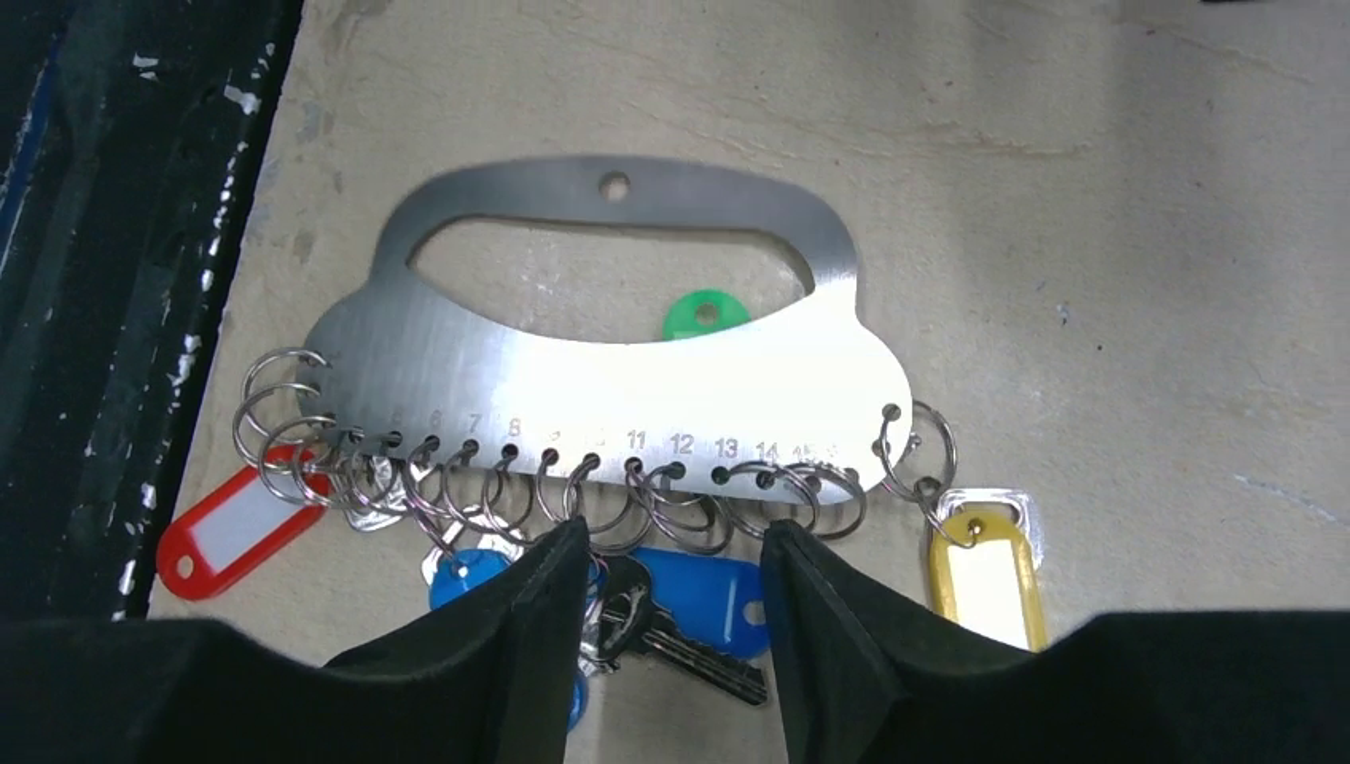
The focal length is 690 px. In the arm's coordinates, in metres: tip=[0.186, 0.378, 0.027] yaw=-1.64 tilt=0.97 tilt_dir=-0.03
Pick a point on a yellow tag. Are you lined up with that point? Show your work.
Yellow tag: at (981, 576)
Spot straight below the gripper: (683, 512)
Error right in the picture ≈ 0.067 m
Error up in the picture ≈ -0.014 m
Picture right, in the arm's axes = (cos(yaw), sin(yaw)) = (cos(-1.64), sin(-1.64)) = (-0.069, -0.998)
Picture up, in the arm's axes = (-sin(yaw), cos(yaw)) = (0.998, -0.069)
Move = error right * picture right + error up * picture up = 0.067 * (-0.069, -0.998) + (-0.014) * (0.998, -0.069) = (-0.019, -0.066) m
New position = tip + move = (0.186, 0.378) + (-0.019, -0.066) = (0.167, 0.312) m
Distance to move = sqrt((-0.019)^2 + (-0.066)^2) = 0.069 m
Lined up (within 0.02 m)? 0.069 >= 0.02, so no
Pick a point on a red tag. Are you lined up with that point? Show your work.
Red tag: at (241, 524)
Spot straight below the gripper: (683, 512)
Error right in the picture ≈ -0.112 m
Error up in the picture ≈ -0.004 m
Picture right, in the arm's axes = (cos(yaw), sin(yaw)) = (cos(-1.64), sin(-1.64)) = (-0.069, -0.998)
Picture up, in the arm's axes = (-sin(yaw), cos(yaw)) = (0.998, -0.069)
Move = error right * picture right + error up * picture up = -0.112 * (-0.069, -0.998) + (-0.004) * (0.998, -0.069) = (0.004, 0.112) m
New position = tip + move = (0.186, 0.378) + (0.004, 0.112) = (0.190, 0.490) m
Distance to move = sqrt(0.004^2 + 0.112^2) = 0.112 m
Lined up (within 0.02 m)? 0.112 >= 0.02, so no
